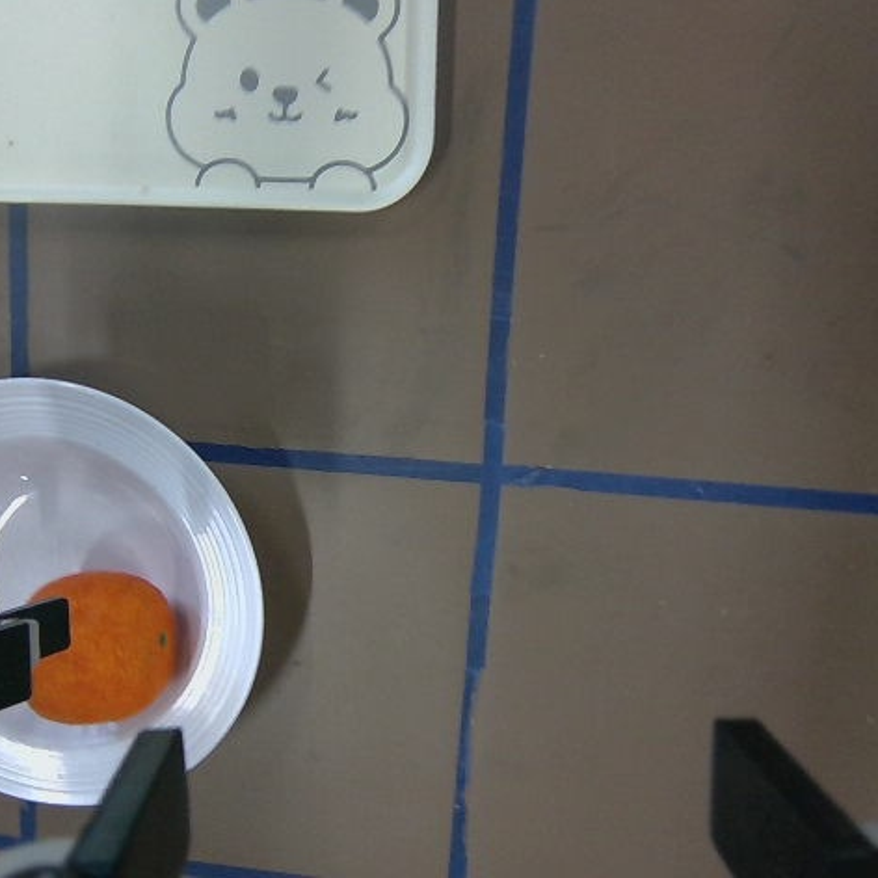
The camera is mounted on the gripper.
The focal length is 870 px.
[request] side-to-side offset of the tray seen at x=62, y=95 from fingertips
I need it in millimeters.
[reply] 167 millimeters to the left
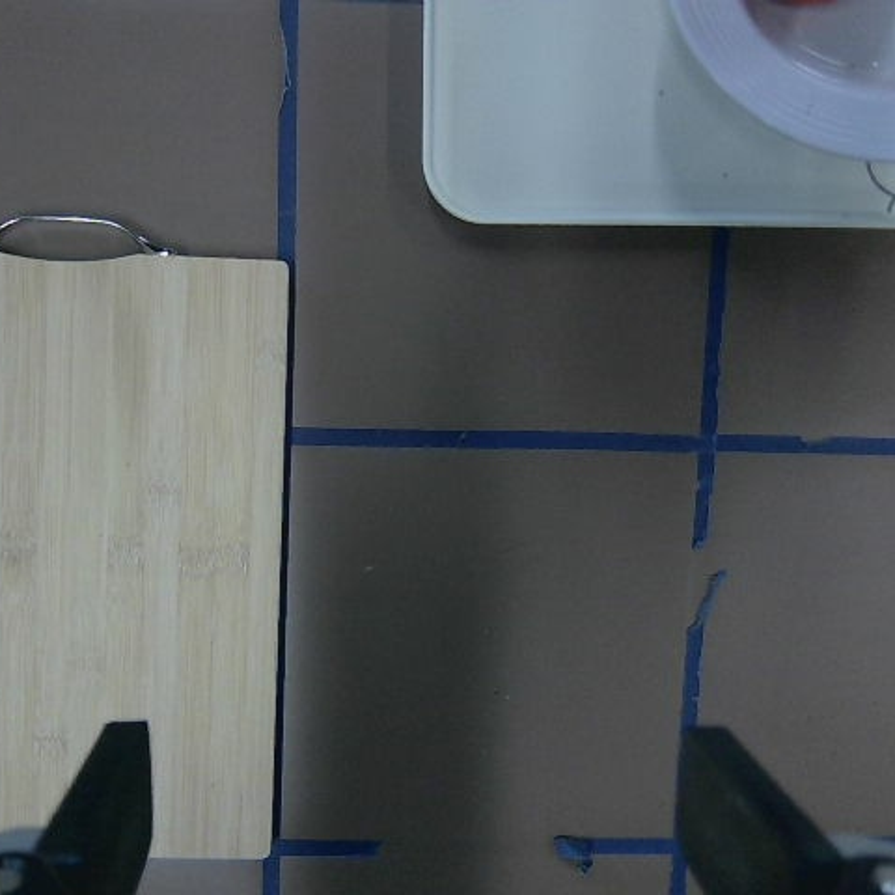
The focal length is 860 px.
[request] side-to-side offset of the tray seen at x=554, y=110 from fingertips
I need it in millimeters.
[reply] 104 millimeters to the right
